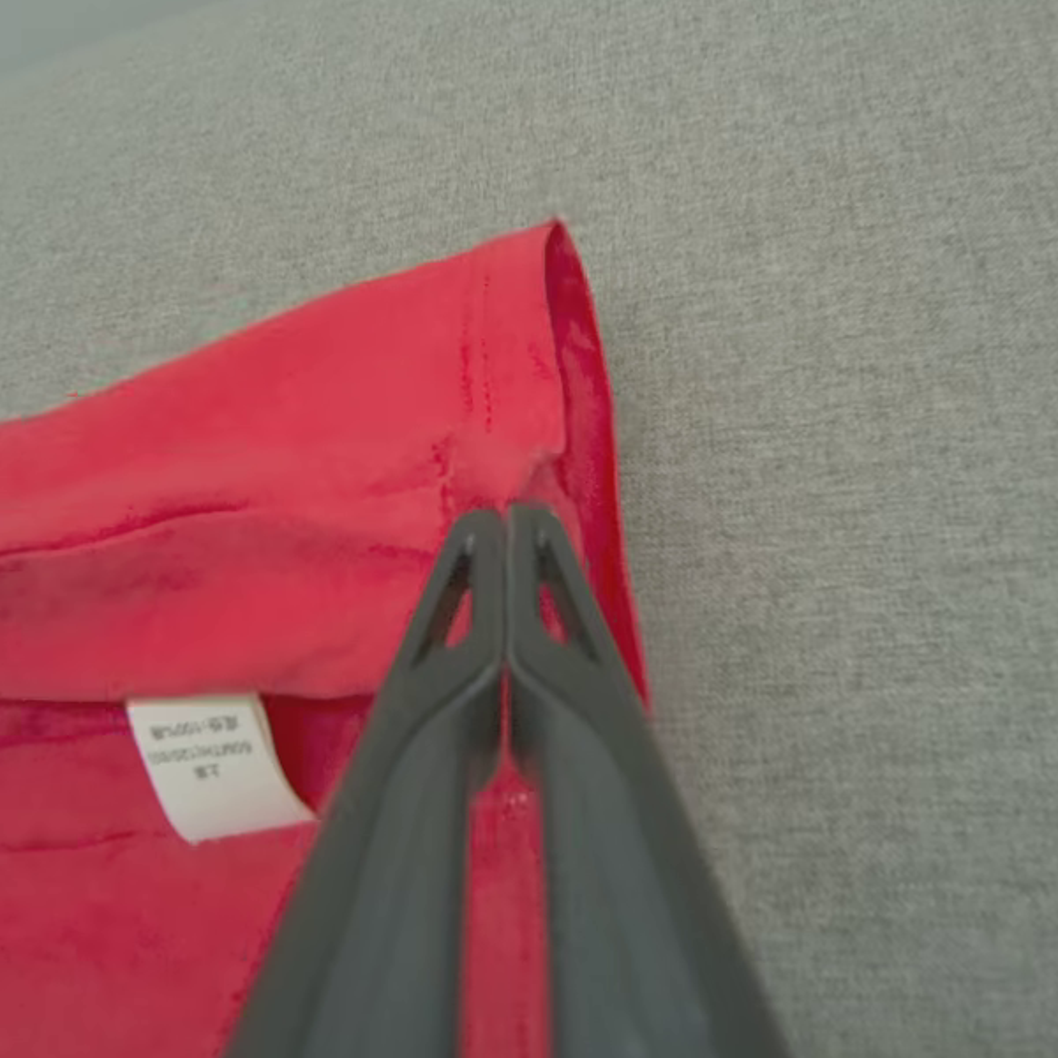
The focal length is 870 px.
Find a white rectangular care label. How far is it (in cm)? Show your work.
Pixel: (201, 734)
Endpoints: (191, 699), (245, 831)
Apparent span = sqrt((245 - 191)**2 + (831 - 699)**2) = 143 px
True span ~ 2.6 cm
Depth = focal length * true span / apparent span = 870 * 2.6 / 143 = 15.8 cm
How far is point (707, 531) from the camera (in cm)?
16.4
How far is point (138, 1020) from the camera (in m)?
0.15
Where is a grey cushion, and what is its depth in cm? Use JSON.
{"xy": [1057, 143], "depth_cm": 18.0}
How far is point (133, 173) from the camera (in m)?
0.29
